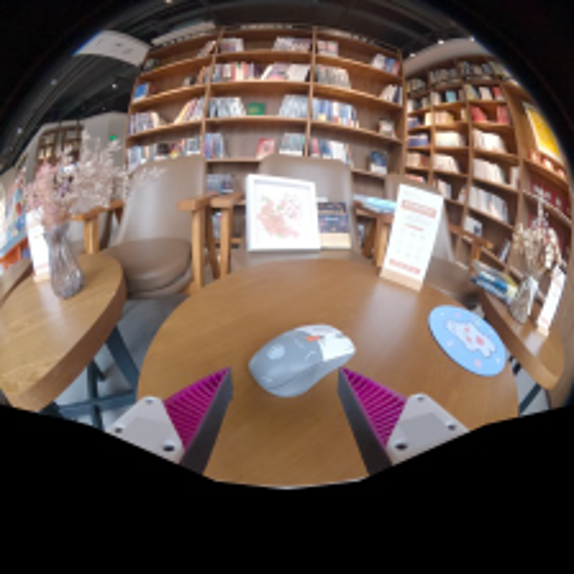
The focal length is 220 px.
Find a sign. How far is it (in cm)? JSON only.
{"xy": [416, 213], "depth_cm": 39.9}
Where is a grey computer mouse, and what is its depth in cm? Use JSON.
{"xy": [295, 360], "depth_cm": 21.6}
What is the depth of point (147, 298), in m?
0.639
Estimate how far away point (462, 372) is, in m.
0.230
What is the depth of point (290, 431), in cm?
17.4
